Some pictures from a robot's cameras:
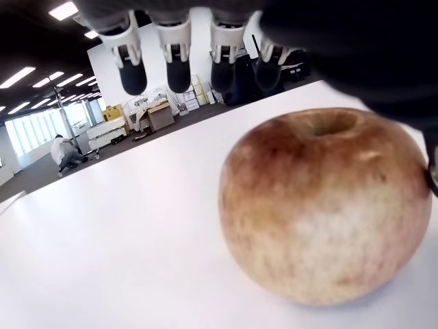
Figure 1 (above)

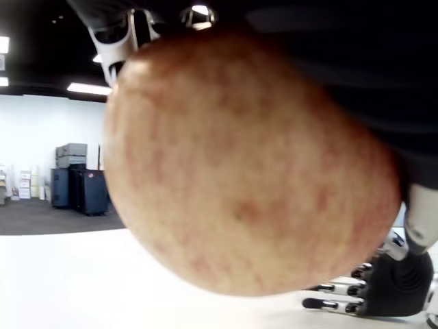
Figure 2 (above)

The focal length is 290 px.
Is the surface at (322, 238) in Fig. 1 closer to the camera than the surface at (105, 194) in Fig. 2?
Yep.
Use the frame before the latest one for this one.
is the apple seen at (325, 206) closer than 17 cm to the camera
Yep.
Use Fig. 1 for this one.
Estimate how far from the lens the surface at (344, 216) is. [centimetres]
~6.7 cm.
